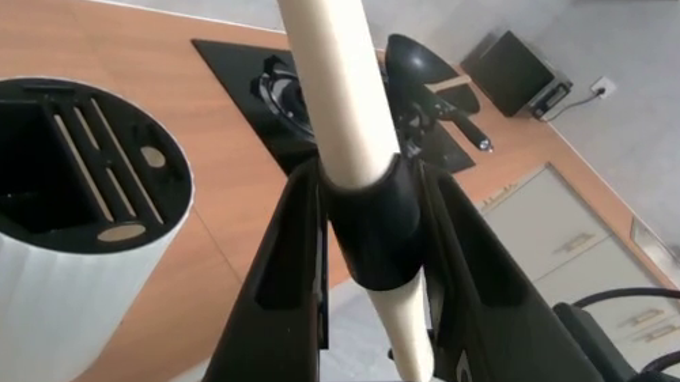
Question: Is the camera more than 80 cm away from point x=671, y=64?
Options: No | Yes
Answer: Yes

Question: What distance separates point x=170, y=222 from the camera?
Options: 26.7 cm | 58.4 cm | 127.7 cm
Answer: 26.7 cm

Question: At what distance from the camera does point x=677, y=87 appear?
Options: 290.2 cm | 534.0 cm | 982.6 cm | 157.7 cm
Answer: 157.7 cm

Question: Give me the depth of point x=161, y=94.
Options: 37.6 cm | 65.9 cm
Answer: 65.9 cm

